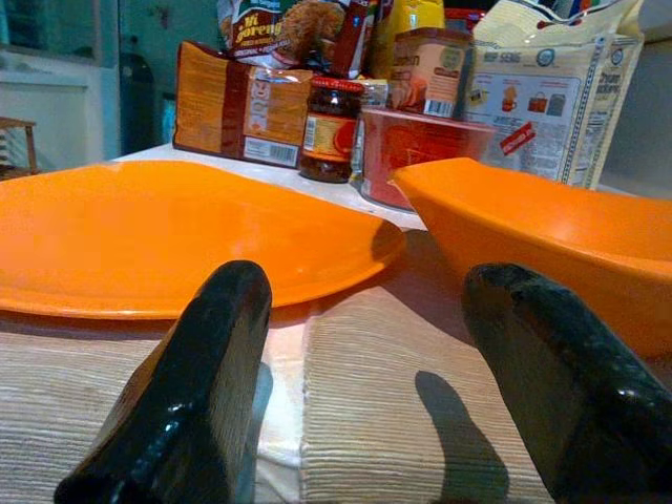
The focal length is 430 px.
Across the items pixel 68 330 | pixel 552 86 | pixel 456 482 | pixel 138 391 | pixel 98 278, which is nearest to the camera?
pixel 138 391

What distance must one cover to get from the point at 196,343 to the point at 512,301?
56 millimetres

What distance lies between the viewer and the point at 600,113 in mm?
409

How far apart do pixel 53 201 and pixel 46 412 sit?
6.60 inches

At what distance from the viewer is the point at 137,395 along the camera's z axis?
5.9cm

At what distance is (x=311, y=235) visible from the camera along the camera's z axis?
256 mm

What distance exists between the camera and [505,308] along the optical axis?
0.271 feet

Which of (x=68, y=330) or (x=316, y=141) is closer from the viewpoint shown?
(x=68, y=330)

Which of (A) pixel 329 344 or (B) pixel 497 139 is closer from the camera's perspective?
(A) pixel 329 344

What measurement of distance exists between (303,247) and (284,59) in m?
0.326

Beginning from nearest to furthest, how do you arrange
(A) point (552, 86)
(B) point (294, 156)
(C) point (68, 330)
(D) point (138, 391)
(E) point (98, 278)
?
(D) point (138, 391) → (C) point (68, 330) → (E) point (98, 278) → (A) point (552, 86) → (B) point (294, 156)

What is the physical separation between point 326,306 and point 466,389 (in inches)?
2.52

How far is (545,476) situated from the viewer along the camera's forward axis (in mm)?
75

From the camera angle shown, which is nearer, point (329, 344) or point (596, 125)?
point (329, 344)

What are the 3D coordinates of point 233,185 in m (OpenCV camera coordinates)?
(-0.077, -0.047, 0.322)

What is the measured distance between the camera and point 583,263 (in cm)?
12.3

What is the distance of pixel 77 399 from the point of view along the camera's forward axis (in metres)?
0.114

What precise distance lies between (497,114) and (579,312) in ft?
1.427

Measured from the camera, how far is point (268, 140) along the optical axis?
0.505 m

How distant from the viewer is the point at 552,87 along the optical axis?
0.405 meters

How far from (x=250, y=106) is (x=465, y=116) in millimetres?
246

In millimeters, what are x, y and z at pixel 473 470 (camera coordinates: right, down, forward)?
(37, 60, 115)

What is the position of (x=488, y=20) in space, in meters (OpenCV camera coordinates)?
(0.168, -0.251, 0.470)
